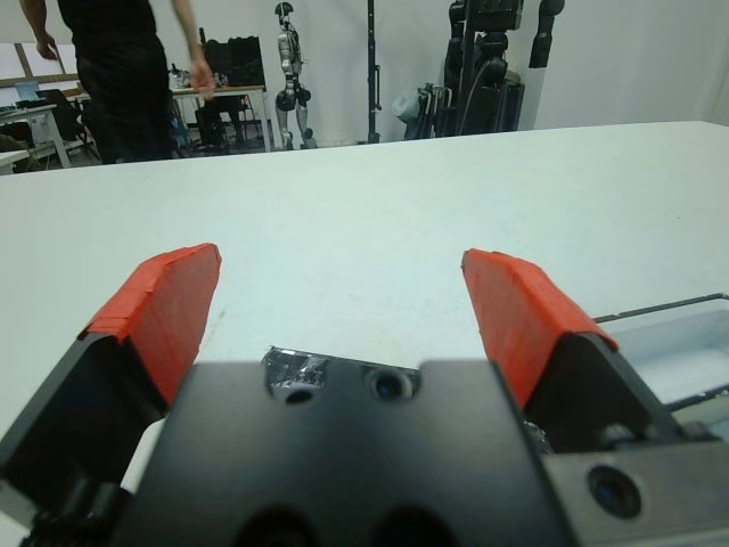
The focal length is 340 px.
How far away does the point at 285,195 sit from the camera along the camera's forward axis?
41.5cm

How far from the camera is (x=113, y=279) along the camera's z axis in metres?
0.255

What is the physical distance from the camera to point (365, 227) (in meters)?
0.327

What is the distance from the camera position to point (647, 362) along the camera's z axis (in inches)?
6.45

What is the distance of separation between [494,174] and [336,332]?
376mm

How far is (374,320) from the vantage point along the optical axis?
20.7cm

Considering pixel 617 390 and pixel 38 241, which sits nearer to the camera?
pixel 617 390

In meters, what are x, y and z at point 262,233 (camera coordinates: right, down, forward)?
(-0.075, -0.050, 0.322)

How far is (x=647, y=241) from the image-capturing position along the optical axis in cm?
28.4

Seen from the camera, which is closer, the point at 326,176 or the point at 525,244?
the point at 525,244

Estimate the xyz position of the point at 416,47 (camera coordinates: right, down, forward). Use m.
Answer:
(0.501, -1.628, 2.326)

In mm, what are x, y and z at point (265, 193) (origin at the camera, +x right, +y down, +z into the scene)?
(-96, -116, 427)

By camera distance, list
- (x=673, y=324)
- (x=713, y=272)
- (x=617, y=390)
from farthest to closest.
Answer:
1. (x=713, y=272)
2. (x=673, y=324)
3. (x=617, y=390)

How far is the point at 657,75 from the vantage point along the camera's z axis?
5.213 feet

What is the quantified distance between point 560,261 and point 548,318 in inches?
8.55

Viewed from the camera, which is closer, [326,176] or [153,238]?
[153,238]

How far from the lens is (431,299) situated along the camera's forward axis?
224mm

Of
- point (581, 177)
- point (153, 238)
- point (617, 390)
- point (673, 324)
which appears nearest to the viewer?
point (617, 390)

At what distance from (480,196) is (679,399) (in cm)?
29.5

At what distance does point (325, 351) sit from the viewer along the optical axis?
0.605 ft

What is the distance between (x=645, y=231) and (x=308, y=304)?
0.997 feet

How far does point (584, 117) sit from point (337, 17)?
1.663 meters

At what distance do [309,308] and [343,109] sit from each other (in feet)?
8.759
